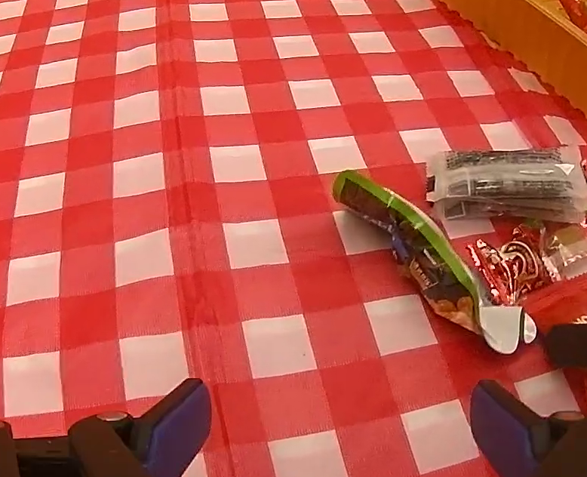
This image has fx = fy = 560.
How much greater is the camera distance to point (x=321, y=80) than to point (x=205, y=208)? In cm, please. Roughly 7.5 cm.
Find the distance between point (x=169, y=450) and the camera. In cm, please. Roughly 11.0 cm.
What's the z-distance of point (x=444, y=467) from the camera? In cm, please. Roughly 21.2 cm.
Estimate the real-world distance between point (x=179, y=284) and point (x=444, y=467). In cm, please. Roughly 14.3 cm.
Which sits in front relative to the camera, point (x=290, y=333) or point (x=25, y=60)? Point (x=290, y=333).
Distance of point (x=179, y=284) from the lens? In cm, please. Roughly 25.7 cm.
